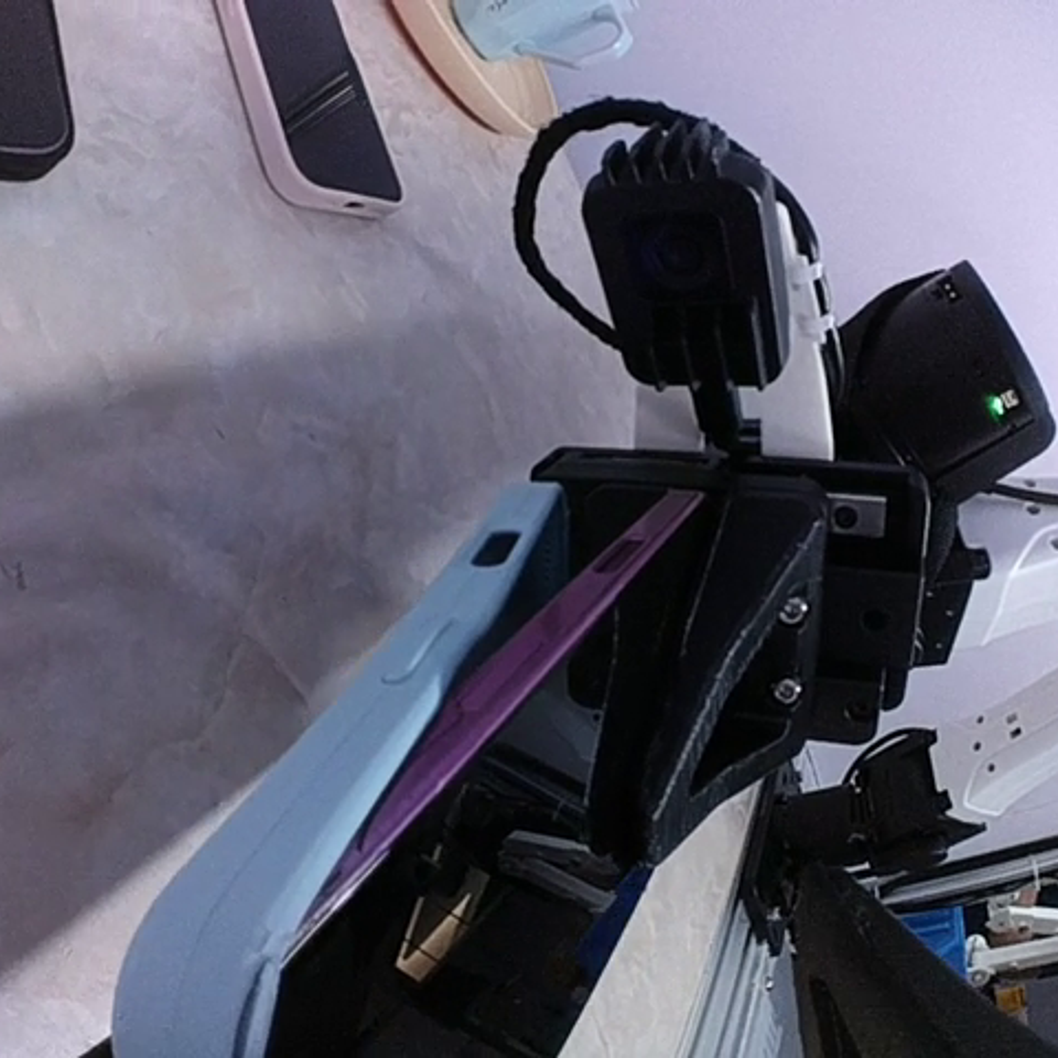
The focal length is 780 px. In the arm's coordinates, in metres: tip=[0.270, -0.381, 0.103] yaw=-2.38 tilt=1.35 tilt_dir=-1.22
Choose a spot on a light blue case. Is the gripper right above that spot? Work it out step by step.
Light blue case: at (199, 981)
Spot straight below the gripper: (159, 925)
Error right in the image: about -0.053 m (measured in the arm's xy plane; from this camera angle, the point appears right of the landing spot)
Error up in the image: about -0.015 m
Image right, in the arm's axes = (cos(yaw), sin(yaw)) = (cos(-2.38), sin(-2.38)) = (-0.724, -0.690)
Image up, in the arm's axes = (-sin(yaw), cos(yaw)) = (0.690, -0.724)
Move = error right * image right + error up * image up = -0.053 * (-0.724, -0.690) + (-0.015) * (0.690, -0.724) = (0.028, 0.047) m
New position = tip + move = (0.270, -0.381) + (0.028, 0.047) = (0.298, -0.334) m
Distance to move = sqrt(0.028^2 + 0.047^2) = 0.055 m
Lined up (within 0.02 m)? 0.055 >= 0.02, so no
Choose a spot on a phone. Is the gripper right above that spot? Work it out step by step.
Phone: at (316, 131)
Spot straight below the gripper: (159, 925)
Error right in the image: about -0.038 m (measured in the arm's xy plane; from this camera angle, the point appears right of the landing spot)
Error up in the image: about 0.252 m
Image right, in the arm's axes = (cos(yaw), sin(yaw)) = (cos(-2.38), sin(-2.38)) = (-0.724, -0.690)
Image up, in the arm's axes = (-sin(yaw), cos(yaw)) = (0.690, -0.724)
Move = error right * image right + error up * image up = -0.038 * (-0.724, -0.690) + 0.252 * (0.690, -0.724) = (0.201, -0.156) m
New position = tip + move = (0.270, -0.381) + (0.201, -0.156) = (0.471, -0.537) m
Distance to move = sqrt(0.201^2 + (-0.156)^2) = 0.254 m
Lined up (within 0.02 m)? 0.254 >= 0.02, so no
